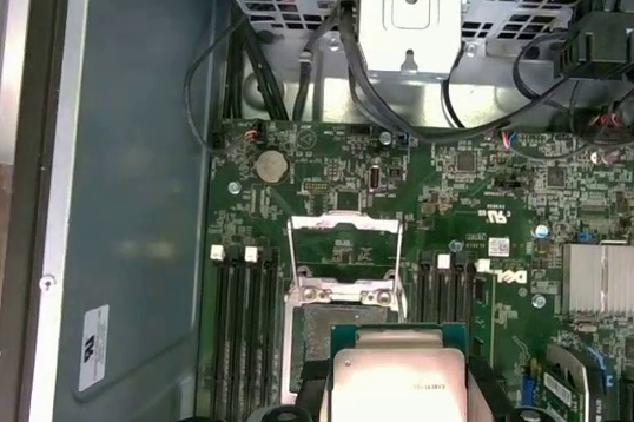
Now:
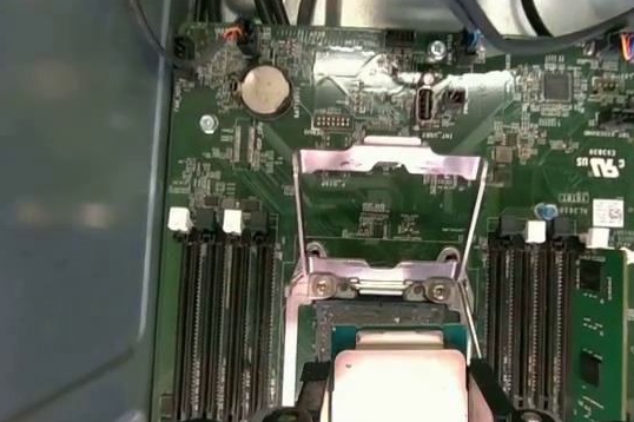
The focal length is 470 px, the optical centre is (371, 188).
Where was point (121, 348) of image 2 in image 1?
[182, 333]
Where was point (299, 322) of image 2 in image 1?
[293, 318]
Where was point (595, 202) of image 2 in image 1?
[490, 239]
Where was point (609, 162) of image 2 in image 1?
[500, 212]
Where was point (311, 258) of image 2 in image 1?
[300, 277]
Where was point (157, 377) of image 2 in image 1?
[201, 353]
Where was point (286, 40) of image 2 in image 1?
[285, 131]
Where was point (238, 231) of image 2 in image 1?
[254, 260]
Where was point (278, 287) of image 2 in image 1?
[280, 294]
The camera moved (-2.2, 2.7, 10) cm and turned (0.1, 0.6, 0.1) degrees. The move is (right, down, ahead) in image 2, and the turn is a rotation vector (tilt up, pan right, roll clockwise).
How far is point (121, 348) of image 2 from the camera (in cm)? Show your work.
Match in image 1: (182, 333)
Lens distortion: small
Corrected for the turn = (182, 333) rotated by (-0.1, -0.6, -0.1) degrees = (176, 335)
Disparity in x = 176 − 121 = 55 px
Pixels from centre = 176 − 371 = -195 px
Depth = (focal length × move right − pixels from centre × move ahead) / disparity = (470 × (-2.2) − (-195) × 10) / 55 = (-1034 − (-1950)) / 55 = 916 / 55 = 16.7 cm
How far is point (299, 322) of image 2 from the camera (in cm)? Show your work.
Match in image 1: (293, 318)
Lens distortion: small
Corrected for the turn = (293, 318) rotated by (-0.1, -0.6, -0.1) degrees = (288, 319)
Disparity in x = 288 − 299 = -11 px
Pixels from centre = 288 − 371 = -83 px
Depth = (focal length × move right − pixels from centre × move ahead) / disparity = (470 × (-2.2) − (-83) × 10) / (-11) = (-1034 − (-830)) / (-11) = -204 / (-11) = 18.5 cm
